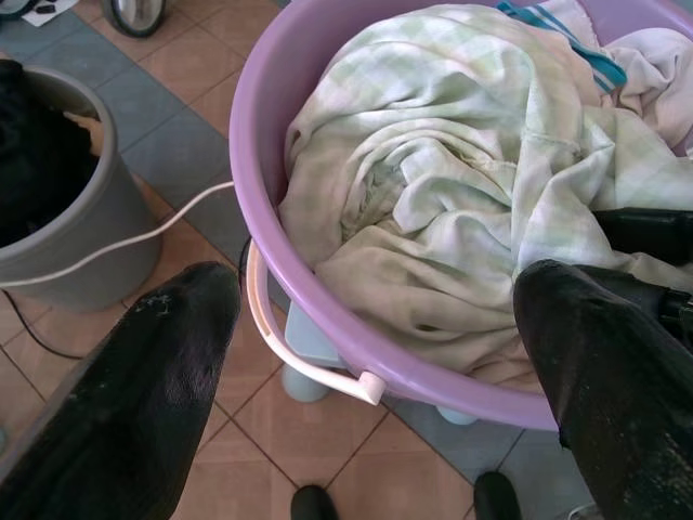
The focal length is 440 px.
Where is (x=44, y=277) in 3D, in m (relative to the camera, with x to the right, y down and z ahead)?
(-0.412, 0.024, 0.587)

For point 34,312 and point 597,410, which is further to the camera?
point 34,312

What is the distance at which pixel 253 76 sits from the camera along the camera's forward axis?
0.892ft

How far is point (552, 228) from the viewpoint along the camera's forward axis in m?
0.233

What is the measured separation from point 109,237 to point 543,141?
0.606 metres

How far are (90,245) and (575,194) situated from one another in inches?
23.80

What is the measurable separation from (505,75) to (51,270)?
1.989 feet

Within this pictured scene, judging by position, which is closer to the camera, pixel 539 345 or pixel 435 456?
pixel 539 345

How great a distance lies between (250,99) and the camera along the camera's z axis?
0.265m

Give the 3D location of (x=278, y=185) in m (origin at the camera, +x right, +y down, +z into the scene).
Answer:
(-0.048, -0.051, 0.303)

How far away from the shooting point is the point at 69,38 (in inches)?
40.19

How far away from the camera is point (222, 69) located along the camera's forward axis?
3.310ft

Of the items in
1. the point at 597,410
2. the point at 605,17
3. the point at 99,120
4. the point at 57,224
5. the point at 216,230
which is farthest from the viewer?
the point at 216,230

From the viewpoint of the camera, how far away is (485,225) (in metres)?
0.242

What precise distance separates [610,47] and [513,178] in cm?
18.0

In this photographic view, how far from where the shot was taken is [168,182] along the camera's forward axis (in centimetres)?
90.5

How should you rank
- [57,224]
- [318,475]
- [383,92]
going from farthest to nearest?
[318,475]
[57,224]
[383,92]

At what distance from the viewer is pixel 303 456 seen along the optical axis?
0.743 meters

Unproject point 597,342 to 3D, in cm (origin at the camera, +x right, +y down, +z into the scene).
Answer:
(4.0, 1.3, 7.0)

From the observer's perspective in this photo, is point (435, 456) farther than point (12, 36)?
No

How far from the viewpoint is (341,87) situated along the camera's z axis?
0.287 metres

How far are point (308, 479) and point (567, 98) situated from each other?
69.9 centimetres

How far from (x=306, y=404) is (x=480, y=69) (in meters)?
0.657
